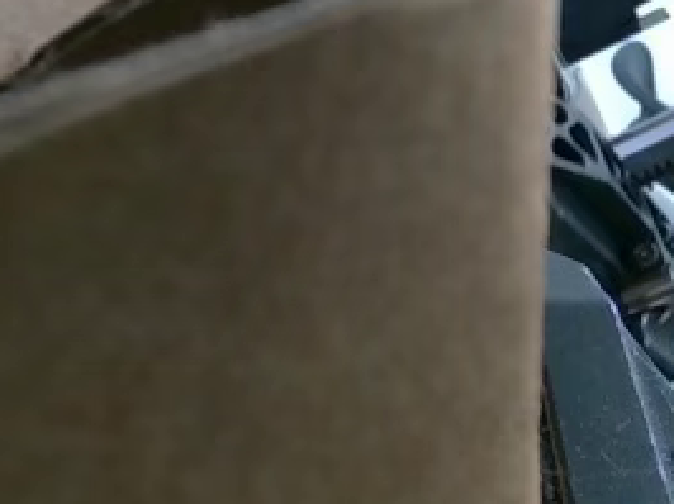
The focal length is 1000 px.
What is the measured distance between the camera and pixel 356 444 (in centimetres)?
8.4

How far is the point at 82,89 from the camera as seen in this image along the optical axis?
0.07 meters

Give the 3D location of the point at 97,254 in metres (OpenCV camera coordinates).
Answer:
(-0.018, 0.000, 0.077)

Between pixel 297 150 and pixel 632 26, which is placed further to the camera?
pixel 632 26

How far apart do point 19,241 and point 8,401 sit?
0.041ft

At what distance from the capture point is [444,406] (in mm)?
85

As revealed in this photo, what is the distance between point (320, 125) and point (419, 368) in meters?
0.02

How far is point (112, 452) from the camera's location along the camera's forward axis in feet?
0.26

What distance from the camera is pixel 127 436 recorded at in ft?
0.27

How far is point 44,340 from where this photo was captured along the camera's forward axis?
3.06 inches

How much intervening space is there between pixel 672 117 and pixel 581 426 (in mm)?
186

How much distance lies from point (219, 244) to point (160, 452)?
0.02 m

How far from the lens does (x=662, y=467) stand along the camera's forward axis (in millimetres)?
79

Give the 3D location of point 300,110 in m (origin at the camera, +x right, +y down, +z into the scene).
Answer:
(-0.003, -0.011, 0.076)

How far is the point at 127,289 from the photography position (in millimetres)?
78

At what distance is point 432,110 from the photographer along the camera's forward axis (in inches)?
3.08

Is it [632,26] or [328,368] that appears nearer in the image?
[328,368]

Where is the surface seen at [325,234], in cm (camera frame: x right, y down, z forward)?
(-0.1, -0.2, 8.0)
